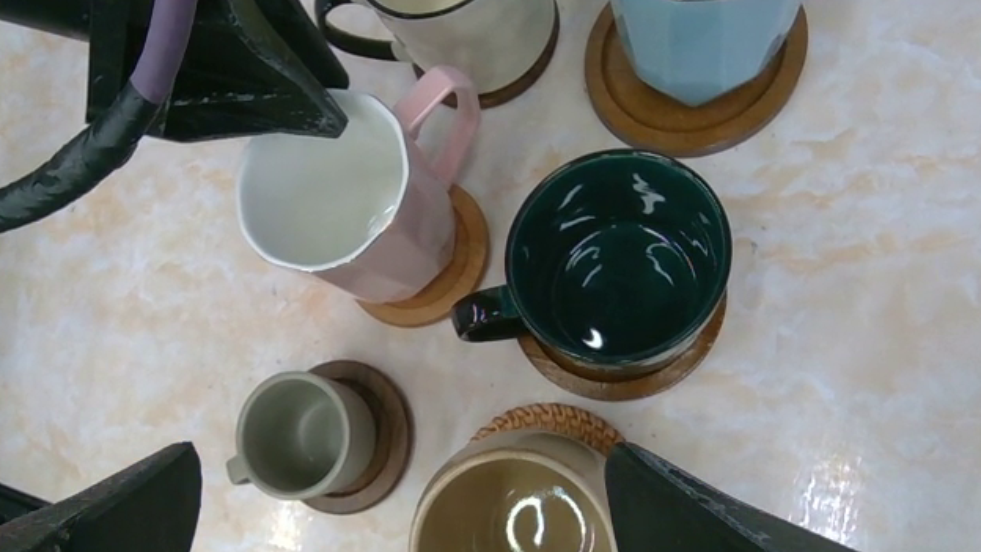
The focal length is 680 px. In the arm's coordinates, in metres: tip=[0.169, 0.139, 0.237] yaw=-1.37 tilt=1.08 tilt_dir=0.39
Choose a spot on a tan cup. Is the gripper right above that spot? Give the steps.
Tan cup: at (514, 549)
Going straight down, the gripper lands at: (520, 468)
Offset right in the image ~ -0.019 m
Offset up in the image ~ -0.040 m
Image right, in the arm's axes = (cos(yaw), sin(yaw)) = (cos(-1.37), sin(-1.37)) = (0.199, -0.980)
Image up, in the arm's axes = (-sin(yaw), cos(yaw)) = (0.980, 0.199)
Move = offset right * image right + offset up * image up = -0.019 * (0.199, -0.980) + (-0.040) * (0.980, 0.199) = (-0.043, 0.011) m
Target = tip + move = (0.169, 0.139) + (-0.043, 0.011) = (0.126, 0.150) m
Distance to move = sqrt((-0.043)**2 + 0.011**2) = 0.044 m
Lined up (within 0.02 m)? 0.044 >= 0.02, so no
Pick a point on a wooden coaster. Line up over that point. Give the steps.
Wooden coaster: at (667, 128)
Going straight down, the gripper lands at: (520, 468)
Offset right in the image ~ 0.067 m
Offset up in the image ~ 0.177 m
Image right, in the arm's axes = (cos(yaw), sin(yaw)) = (cos(-1.37), sin(-1.37)) = (0.199, -0.980)
Image up, in the arm's axes = (-sin(yaw), cos(yaw)) = (0.980, 0.199)
Move = offset right * image right + offset up * image up = 0.067 * (0.199, -0.980) + 0.177 * (0.980, 0.199) = (0.187, -0.030) m
Target = tip + move = (0.169, 0.139) + (0.187, -0.030) = (0.356, 0.109) m
Distance to move = sqrt(0.187**2 + (-0.030)**2) = 0.189 m
Lined up to begin with (within 0.02 m)? 0.189 >= 0.02, so no
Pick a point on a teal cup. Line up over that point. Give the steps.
Teal cup: at (617, 261)
Going straight down, the gripper lands at: (520, 468)
Offset right in the image ~ 0.038 m
Offset up in the image ~ 0.103 m
Image right, in the arm's axes = (cos(yaw), sin(yaw)) = (cos(-1.37), sin(-1.37)) = (0.199, -0.980)
Image up, in the arm's axes = (-sin(yaw), cos(yaw)) = (0.980, 0.199)
Move = offset right * image right + offset up * image up = 0.038 * (0.199, -0.980) + 0.103 * (0.980, 0.199) = (0.109, -0.017) m
Target = tip + move = (0.169, 0.139) + (0.109, -0.017) = (0.278, 0.122) m
Distance to move = sqrt(0.109**2 + (-0.017)**2) = 0.110 m
Lined up to begin with (within 0.02 m)? 0.110 >= 0.02, so no
